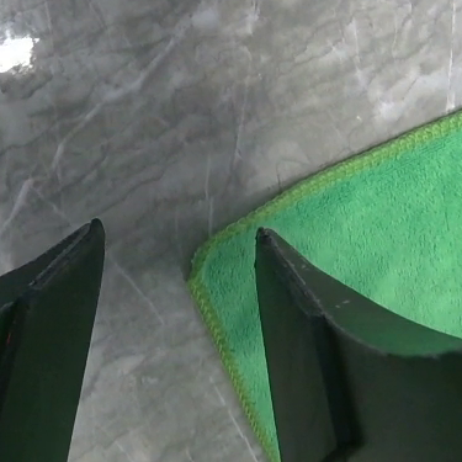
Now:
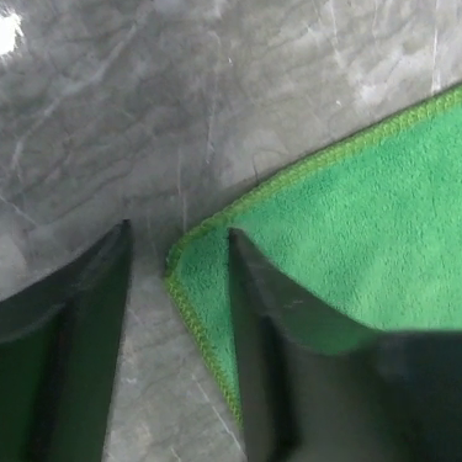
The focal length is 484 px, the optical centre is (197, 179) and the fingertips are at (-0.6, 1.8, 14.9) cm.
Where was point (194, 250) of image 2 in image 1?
[218, 254]
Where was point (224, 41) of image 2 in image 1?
[255, 56]
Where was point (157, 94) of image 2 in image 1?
[190, 103]
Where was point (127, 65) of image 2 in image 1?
[164, 76]
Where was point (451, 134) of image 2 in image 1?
out of view
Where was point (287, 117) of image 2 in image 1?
[310, 130]
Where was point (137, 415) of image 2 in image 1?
[155, 416]
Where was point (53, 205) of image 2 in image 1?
[88, 204]
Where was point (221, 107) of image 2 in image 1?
[249, 118]
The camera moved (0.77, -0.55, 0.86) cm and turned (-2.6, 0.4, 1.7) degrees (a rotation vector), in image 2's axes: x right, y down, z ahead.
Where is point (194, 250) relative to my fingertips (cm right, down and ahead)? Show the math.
Match in image 1: (218, 254)
Lens distortion: small
Corrected for the turn = (218, 254) rotated by (2.6, -0.4, -1.7) degrees = (216, 231)
Shift in x = 216 - 194 = 22 px
Pixels from centre = 216 - 197 = 19 px
Depth = (focal length · move right - pixels from centre · move ahead) / shift = (484 · 0.77 - 19 · 0.86) / 22 = (372.68 - 16.34) / 22 = 356.34 / 22 = 16.2 cm
Right of the camera = (x - centre x) · depth / focal length = (194 - 197) · 16.2 / 484 = -0.1 cm
Down from the camera = (y - centre y) · depth / focal length = (250 - 179) · 16.2 / 484 = 2.4 cm
From the fingertips = (right, down, depth) - fingertips = (-0.1, 2.4, 16.2) - (-0.6, 1.8, 14.9) = (0.5, 0.6, 1.3) cm
Between the fingers? maybe
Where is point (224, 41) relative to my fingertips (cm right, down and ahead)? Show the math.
Match in image 1: (255, 56)
Lens distortion: small
Corrected for the turn = (255, 56) rotated by (2.6, -0.4, -1.7) degrees = (248, 31)
Shift in x = 248 - 224 = 24 px
Pixels from centre = 248 - 197 = 51 px
Depth = (focal length · move right - pixels from centre · move ahead) / shift = (484 · 0.77 - 51 · 0.86) / 24 = (372.68 - 43.86) / 24 = 328.82 / 24 = 13.7 cm
Right of the camera = (x - centre x) · depth / focal length = (224 - 197) · 13.7 / 484 = 0.8 cm
Down from the camera = (y - centre y) · depth / focal length = (41 - 179) · 13.7 / 484 = -3.9 cm
From the fingertips = (right, down, depth) - fingertips = (0.8, -3.9, 13.7) - (-0.6, 1.8, 14.9) = (1.4, -5.7, -1.2) cm
Between the fingers? no
